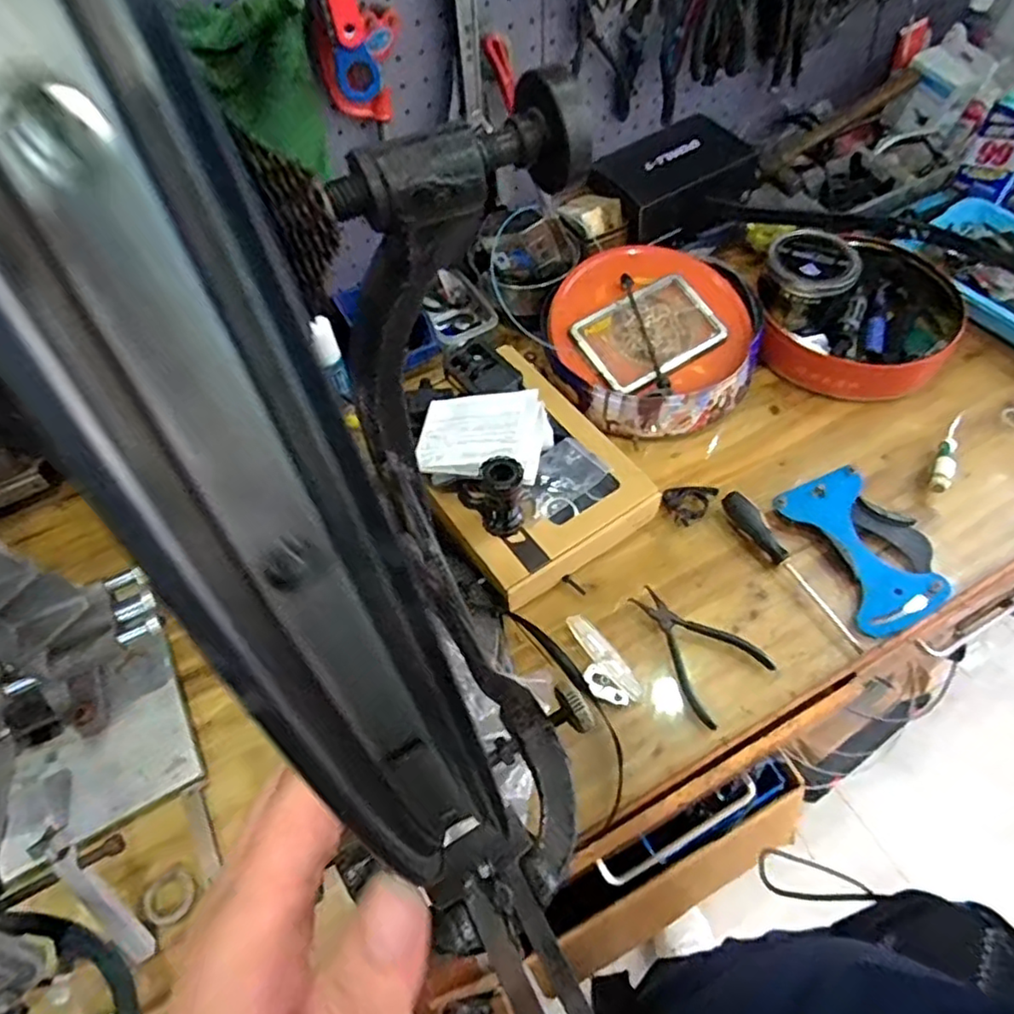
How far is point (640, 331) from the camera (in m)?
0.830
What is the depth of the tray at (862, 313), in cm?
93.1
